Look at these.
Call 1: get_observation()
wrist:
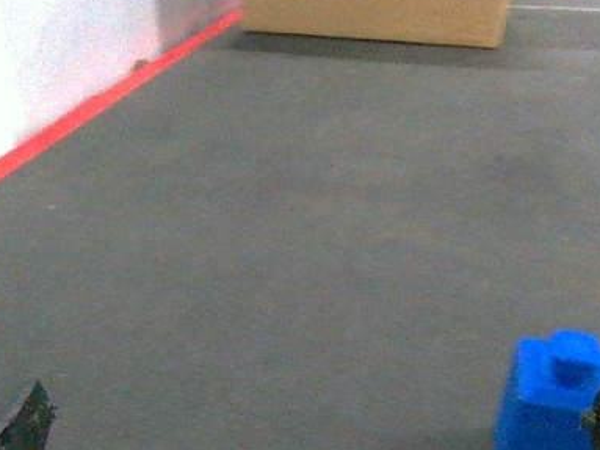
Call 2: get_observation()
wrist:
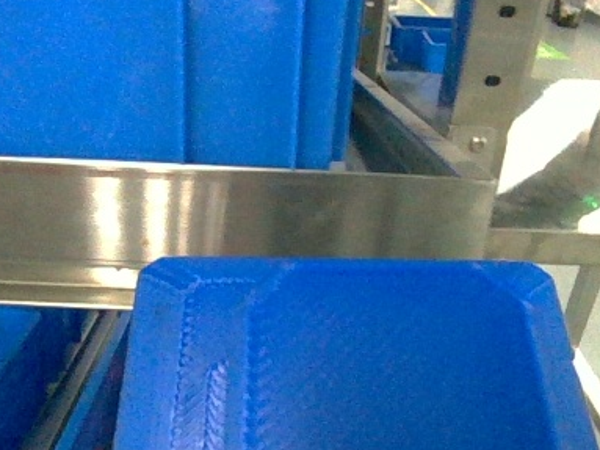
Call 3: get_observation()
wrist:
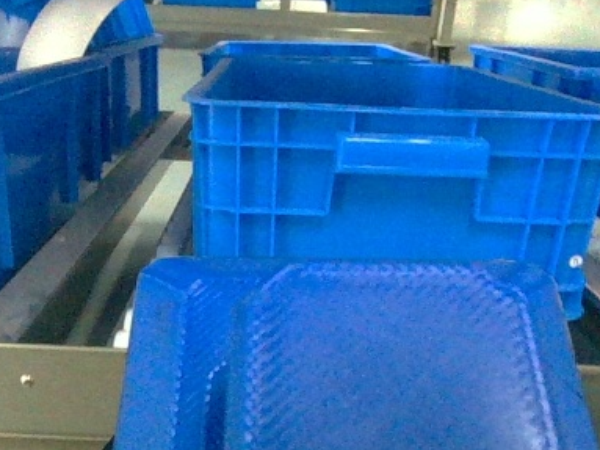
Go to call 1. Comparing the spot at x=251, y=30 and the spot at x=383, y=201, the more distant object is the spot at x=251, y=30.
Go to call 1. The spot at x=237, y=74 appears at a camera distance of 988 mm.
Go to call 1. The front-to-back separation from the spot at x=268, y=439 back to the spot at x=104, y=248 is 185 mm.
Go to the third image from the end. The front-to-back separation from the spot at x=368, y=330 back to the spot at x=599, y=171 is 232 mm.
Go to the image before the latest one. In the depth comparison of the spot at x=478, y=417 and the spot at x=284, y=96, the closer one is the spot at x=478, y=417.
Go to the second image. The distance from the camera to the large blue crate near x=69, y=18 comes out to 349 mm.
